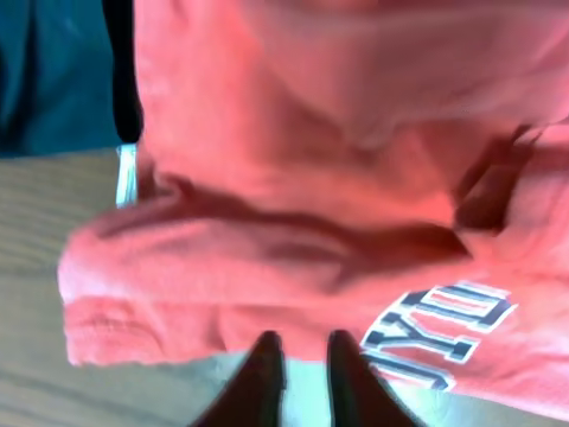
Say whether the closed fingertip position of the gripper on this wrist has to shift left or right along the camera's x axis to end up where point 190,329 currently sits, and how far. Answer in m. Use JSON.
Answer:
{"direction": "left", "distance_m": 0.047}

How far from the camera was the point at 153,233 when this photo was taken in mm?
150

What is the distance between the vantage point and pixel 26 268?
0.666 ft

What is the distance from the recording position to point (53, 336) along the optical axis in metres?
0.21

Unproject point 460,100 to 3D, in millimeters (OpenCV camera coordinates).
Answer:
(62, -40, 131)

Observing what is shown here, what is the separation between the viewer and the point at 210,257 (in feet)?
0.49

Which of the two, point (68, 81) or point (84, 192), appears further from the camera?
point (84, 192)

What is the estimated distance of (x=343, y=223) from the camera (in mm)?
156

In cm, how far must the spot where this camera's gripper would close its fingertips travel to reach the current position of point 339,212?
7.1

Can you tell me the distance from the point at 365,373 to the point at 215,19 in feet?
0.42

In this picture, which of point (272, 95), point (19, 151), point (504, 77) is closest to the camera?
point (504, 77)

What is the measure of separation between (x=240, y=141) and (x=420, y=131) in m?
0.07

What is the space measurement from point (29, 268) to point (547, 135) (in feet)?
0.79

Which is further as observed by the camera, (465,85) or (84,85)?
(84,85)

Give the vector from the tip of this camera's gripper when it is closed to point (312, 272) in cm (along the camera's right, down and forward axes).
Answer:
(0.7, -1.1, 5.8)

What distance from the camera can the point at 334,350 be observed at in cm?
7.9

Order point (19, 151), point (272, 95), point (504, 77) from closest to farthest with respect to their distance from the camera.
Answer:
1. point (504, 77)
2. point (272, 95)
3. point (19, 151)

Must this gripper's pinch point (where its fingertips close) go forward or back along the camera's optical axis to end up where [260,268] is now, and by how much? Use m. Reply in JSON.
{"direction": "forward", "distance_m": 0.057}

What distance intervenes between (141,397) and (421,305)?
5.94 inches

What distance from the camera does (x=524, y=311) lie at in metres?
0.16

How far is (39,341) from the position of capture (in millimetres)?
208

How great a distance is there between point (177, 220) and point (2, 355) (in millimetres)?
144

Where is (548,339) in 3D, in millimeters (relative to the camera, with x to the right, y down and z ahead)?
(117, 56, 163)

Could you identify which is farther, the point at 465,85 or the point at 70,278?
the point at 70,278

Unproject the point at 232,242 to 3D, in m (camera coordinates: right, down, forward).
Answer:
(-0.020, 0.011, 0.152)

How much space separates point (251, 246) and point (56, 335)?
129mm

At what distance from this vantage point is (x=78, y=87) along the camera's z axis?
0.515 ft
